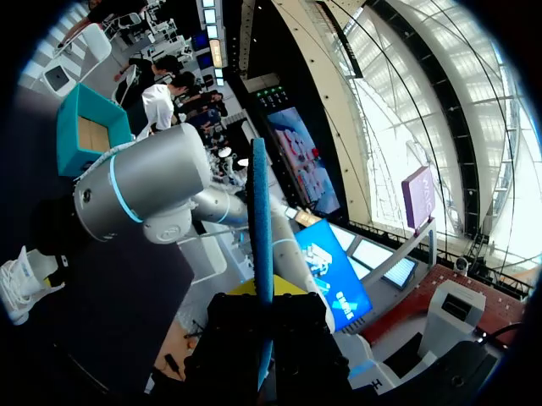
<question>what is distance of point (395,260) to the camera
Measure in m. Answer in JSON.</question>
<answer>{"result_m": 1.62}</answer>
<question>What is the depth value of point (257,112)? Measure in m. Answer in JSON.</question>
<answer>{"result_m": 6.61}</answer>
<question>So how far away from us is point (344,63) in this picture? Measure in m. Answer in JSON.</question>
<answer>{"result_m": 4.10}</answer>
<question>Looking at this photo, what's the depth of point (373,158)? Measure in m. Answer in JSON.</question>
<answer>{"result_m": 5.08}</answer>
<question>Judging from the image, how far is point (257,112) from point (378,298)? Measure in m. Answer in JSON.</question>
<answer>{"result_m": 7.26}</answer>
